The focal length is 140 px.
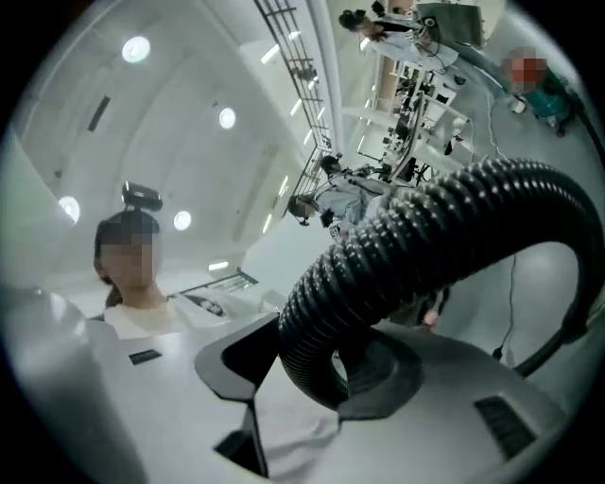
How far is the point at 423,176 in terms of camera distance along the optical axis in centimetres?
201.3

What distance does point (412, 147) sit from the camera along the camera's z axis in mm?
1128
